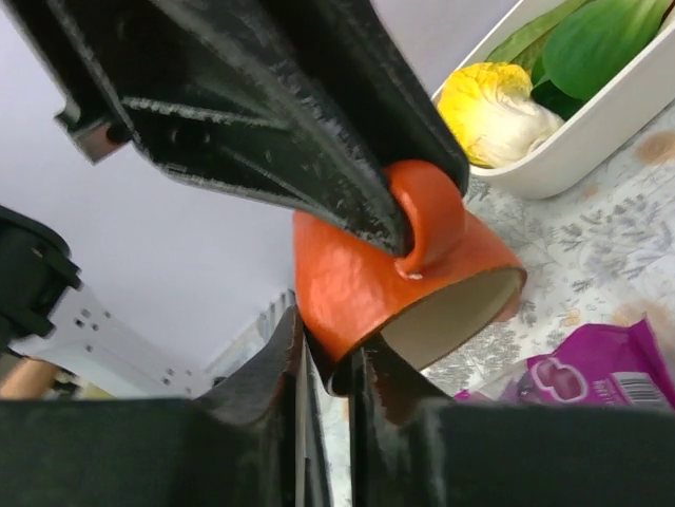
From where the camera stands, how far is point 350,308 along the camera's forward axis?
0.110m

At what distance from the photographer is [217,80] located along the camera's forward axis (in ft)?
0.344

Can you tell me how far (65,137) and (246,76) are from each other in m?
0.653

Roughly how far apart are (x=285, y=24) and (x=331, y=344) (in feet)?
0.247

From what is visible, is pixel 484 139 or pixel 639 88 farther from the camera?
pixel 484 139

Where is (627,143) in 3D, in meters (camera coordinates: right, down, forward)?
(0.289, -0.110, 0.456)

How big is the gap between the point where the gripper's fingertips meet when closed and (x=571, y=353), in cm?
22.5

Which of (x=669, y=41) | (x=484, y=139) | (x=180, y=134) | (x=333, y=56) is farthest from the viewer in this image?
(x=484, y=139)

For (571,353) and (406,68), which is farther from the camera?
(571,353)

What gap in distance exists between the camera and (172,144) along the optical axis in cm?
12.8

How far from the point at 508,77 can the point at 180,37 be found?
50.3 cm

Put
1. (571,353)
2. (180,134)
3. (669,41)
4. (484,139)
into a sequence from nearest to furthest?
(180,134) → (571,353) → (669,41) → (484,139)

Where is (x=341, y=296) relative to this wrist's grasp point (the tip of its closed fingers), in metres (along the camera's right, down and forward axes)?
(0.003, -0.009, -0.037)

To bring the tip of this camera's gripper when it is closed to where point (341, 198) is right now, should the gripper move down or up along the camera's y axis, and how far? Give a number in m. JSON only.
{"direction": "up", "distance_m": 0.032}

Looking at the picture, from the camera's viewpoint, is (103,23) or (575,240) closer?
(103,23)

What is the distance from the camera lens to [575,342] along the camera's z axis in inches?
12.15

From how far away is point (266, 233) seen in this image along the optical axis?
2.500 feet

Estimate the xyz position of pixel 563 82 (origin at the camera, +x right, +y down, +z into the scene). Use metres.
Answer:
(0.220, -0.166, 0.445)

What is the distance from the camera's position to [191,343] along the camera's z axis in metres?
0.864

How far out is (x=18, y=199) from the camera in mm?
662

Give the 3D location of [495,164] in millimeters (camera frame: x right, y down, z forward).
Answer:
(162, -92, 472)

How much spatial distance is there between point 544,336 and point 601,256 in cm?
8.8

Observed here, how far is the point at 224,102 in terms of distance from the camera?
106mm

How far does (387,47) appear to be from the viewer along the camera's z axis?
0.096m

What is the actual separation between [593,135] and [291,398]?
17.68 inches

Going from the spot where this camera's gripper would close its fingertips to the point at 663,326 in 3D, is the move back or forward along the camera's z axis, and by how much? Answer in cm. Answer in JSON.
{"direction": "forward", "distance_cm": 18.8}

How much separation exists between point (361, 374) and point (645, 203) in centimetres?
41.8
